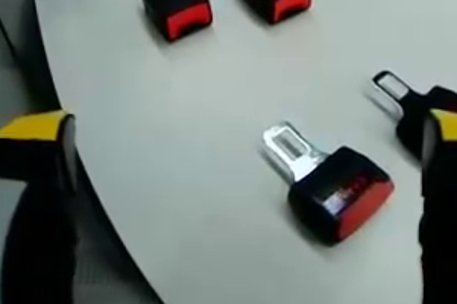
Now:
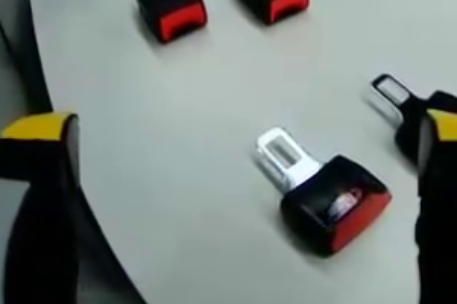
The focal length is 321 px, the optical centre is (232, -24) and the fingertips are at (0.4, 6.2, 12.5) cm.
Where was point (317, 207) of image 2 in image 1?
[324, 196]
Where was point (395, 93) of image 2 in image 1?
[395, 88]
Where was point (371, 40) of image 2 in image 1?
[372, 38]
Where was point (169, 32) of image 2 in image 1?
[175, 31]
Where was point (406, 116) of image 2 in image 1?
[406, 110]
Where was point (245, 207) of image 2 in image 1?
[251, 199]
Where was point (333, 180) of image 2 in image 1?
[338, 170]
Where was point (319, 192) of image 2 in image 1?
[325, 182]
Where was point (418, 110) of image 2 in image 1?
[419, 107]
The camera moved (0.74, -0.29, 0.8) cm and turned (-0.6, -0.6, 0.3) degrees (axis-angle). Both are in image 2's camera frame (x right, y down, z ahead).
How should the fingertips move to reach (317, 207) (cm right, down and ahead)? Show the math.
Same point in image 1: (324, 196)
Lens distortion: too large to triangulate
Depth ≈ 12.8 cm
Right of the camera ≈ 4.3 cm
Down from the camera ≈ 11.7 cm
From the fingertips = (right, down, depth) - fingertips = (4.3, 11.7, 12.8) - (0.4, 6.2, 12.5) = (3.9, 5.5, 0.3) cm
Between the fingers? no
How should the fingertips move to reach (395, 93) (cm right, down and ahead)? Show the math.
Same point in image 1: (395, 88)
Lens distortion: too large to triangulate
Depth ≈ 20.0 cm
Right of the camera ≈ 11.7 cm
Down from the camera ≈ 8.5 cm
From the fingertips = (right, down, depth) - fingertips = (11.7, 8.5, 20.0) - (0.4, 6.2, 12.5) = (11.3, 2.3, 7.5) cm
Between the fingers? no
